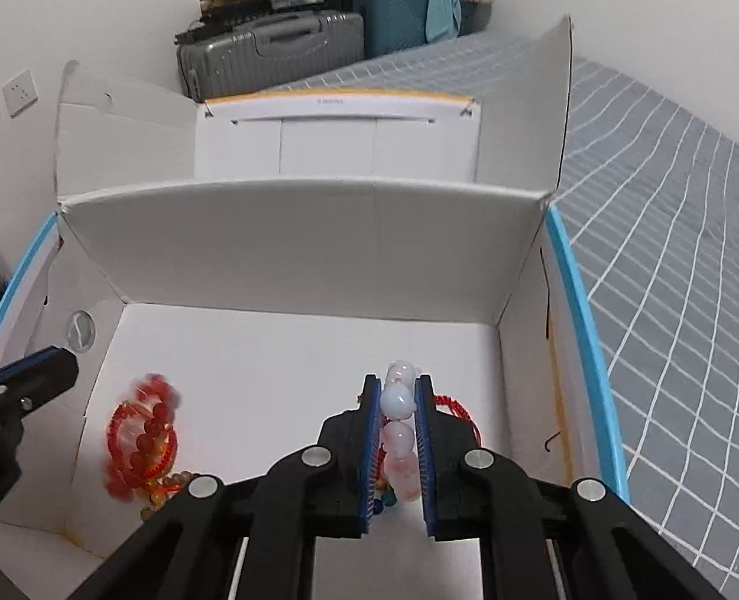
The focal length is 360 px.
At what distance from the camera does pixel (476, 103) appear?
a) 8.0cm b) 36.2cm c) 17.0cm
b

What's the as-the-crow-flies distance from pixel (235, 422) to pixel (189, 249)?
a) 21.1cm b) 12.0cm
b

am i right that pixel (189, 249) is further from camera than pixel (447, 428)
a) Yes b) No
a

